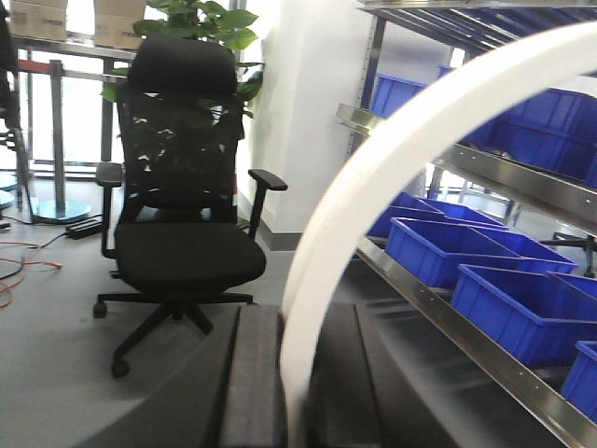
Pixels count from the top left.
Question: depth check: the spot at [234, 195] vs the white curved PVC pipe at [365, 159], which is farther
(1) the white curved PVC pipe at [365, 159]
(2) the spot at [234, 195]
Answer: (2) the spot at [234, 195]

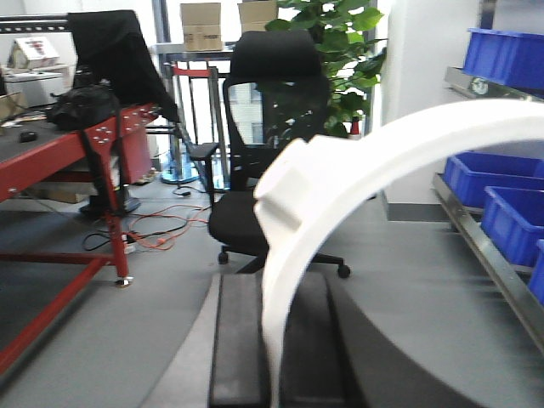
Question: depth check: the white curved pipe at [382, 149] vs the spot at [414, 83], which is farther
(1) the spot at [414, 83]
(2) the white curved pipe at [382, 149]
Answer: (1) the spot at [414, 83]

